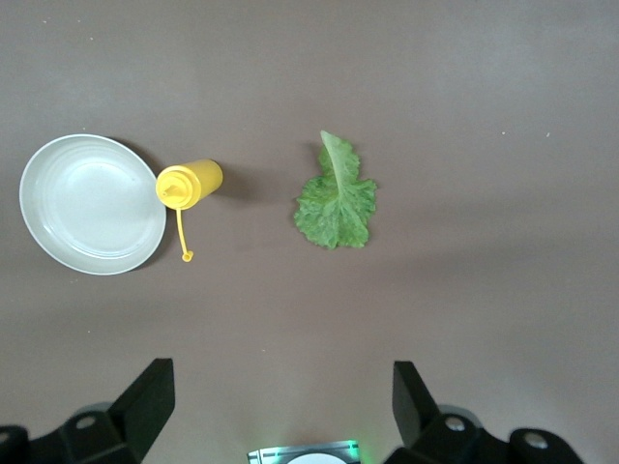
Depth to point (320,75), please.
That's 0.499 meters.

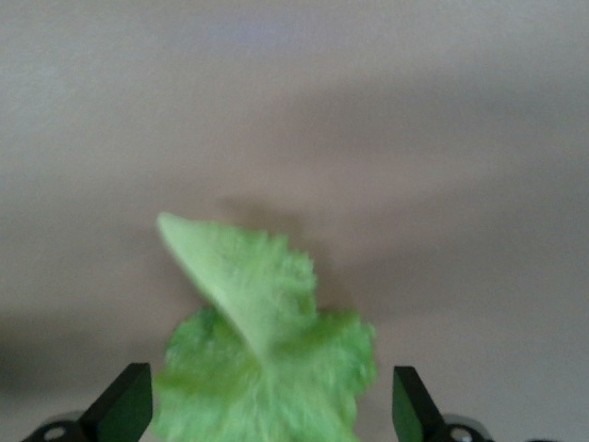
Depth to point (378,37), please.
That's 0.171 meters.

